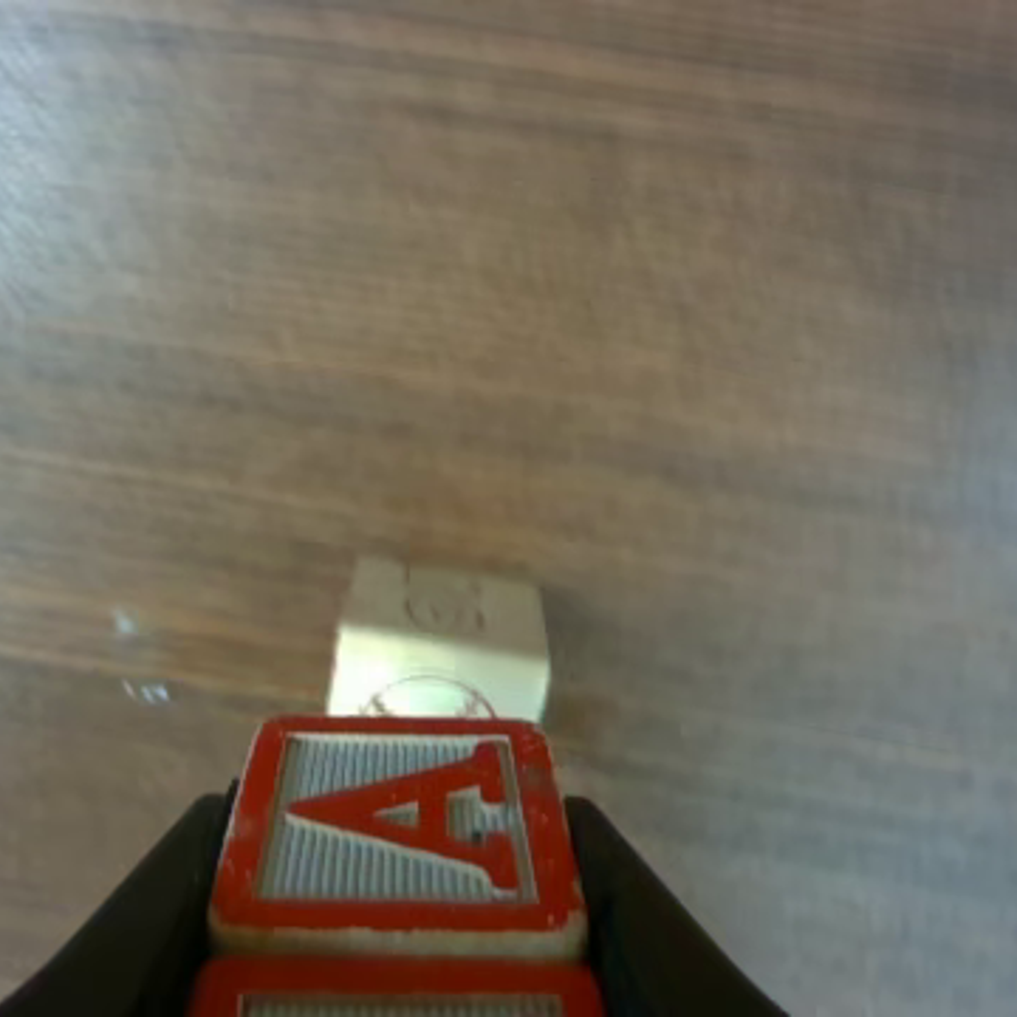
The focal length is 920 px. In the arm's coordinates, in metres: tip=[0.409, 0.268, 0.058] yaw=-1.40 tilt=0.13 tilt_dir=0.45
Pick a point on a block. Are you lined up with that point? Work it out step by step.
Block: pixel (399, 848)
Where the gripper would land: (410, 673)
Gap right in the image ≈ 0.000 m
Gap up in the image ≈ 0.011 m (measured in the arm's xy plane; from this camera angle, the point appears below the landing spot)
Image right, in the arm's axes = (cos(yaw), sin(yaw)) = (cos(-1.40), sin(-1.40)) = (0.170, -0.985)
Image up, in the arm's axes = (-sin(yaw), cos(yaw)) = (0.985, 0.170)
Move = gap right × image right + gap up × image up = 0.000 × (0.170, -0.985) + 0.011 × (0.985, 0.170) = (0.011, 0.002) m
New position = tip + move = (0.409, 0.268) + (0.011, 0.002) = (0.420, 0.270) m
Distance to move = √(0.011² + 0.002²) = 0.011 m
Lined up (within 0.02 m)? 0.011 < 0.02, so yes
